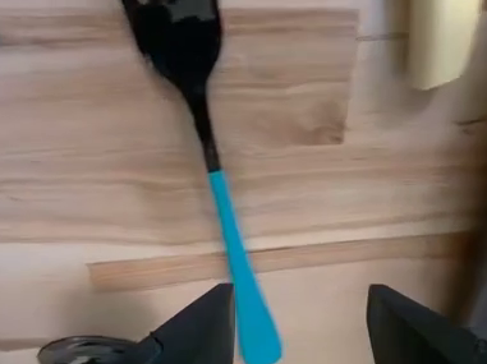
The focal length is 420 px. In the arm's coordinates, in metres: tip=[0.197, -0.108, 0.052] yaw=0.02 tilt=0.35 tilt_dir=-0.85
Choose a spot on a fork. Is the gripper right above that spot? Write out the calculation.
Fork: at (228, 243)
Where the gripper would land: (258, 196)
Error right in the picture ≈ -0.013 m
Error up in the picture ≈ -0.019 m
Picture right, in the arm's axes = (cos(yaw), sin(yaw)) = (cos(0.02), sin(0.02)) = (1.000, 0.020)
Picture up, in the arm's axes = (-sin(yaw), cos(yaw)) = (-0.020, 1.000)
Move = error right × picture right + error up × picture up = -0.013 × (1.000, 0.020) + (-0.019) × (-0.020, 1.000) = (-0.013, -0.019) m
Target = tip + move = (0.197, -0.108) + (-0.013, -0.019) = (0.184, -0.127) m
Length of the move = √((-0.013)² + (-0.019)²) = 0.023 m
Lined up (within 0.02 m)? 0.023 ≥ 0.02, so no
